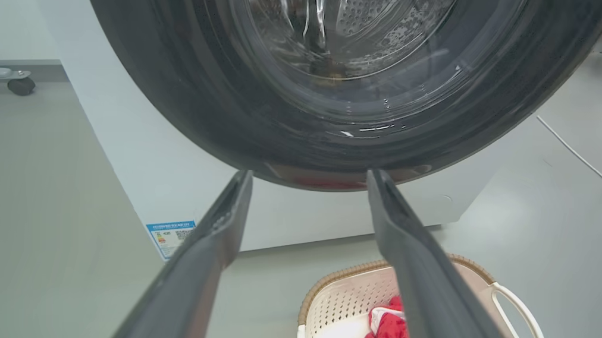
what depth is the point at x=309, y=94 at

0.362 m

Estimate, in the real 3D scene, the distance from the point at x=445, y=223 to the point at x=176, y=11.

0.643 m

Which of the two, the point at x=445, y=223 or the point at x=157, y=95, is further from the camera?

The point at x=445, y=223

